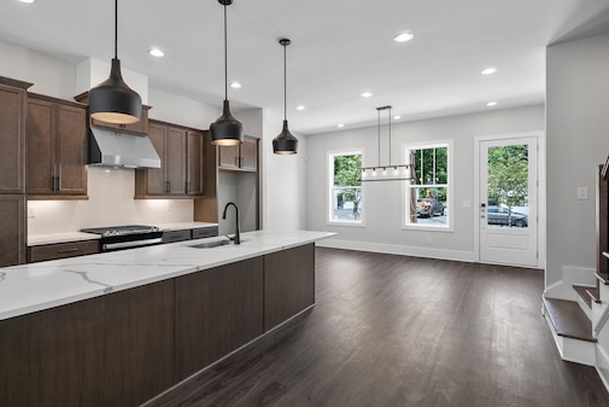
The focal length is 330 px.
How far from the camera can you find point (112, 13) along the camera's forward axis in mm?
2679

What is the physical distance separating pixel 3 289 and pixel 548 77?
4.96m

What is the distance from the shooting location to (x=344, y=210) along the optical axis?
8350mm

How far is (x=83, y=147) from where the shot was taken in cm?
360

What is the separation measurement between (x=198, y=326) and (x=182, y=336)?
14 cm

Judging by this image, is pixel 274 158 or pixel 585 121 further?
pixel 274 158

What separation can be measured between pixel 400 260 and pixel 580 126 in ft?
12.7

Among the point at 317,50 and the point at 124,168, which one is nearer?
the point at 317,50

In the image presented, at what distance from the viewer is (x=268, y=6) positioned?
270 cm

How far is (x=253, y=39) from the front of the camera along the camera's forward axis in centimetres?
328

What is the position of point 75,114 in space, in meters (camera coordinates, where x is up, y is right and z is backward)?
(1.03, -2.64, -3.52)

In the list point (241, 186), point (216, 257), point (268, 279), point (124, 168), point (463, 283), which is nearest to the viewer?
point (216, 257)

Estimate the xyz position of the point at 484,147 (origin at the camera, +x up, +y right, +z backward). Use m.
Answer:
(1.08, 3.38, -6.59)

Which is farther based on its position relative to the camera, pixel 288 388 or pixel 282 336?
pixel 282 336

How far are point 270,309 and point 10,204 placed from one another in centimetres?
259

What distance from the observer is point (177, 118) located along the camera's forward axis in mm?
5159

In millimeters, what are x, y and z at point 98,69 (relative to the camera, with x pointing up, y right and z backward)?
(1586, -2450, -3623)

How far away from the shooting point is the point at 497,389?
7.93ft

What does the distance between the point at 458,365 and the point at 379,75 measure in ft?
11.2

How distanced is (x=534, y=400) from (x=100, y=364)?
2654 mm

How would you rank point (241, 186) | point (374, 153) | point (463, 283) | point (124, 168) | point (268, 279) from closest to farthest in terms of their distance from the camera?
point (268, 279)
point (124, 168)
point (463, 283)
point (241, 186)
point (374, 153)

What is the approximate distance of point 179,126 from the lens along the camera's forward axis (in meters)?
4.85

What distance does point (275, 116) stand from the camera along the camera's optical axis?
653cm
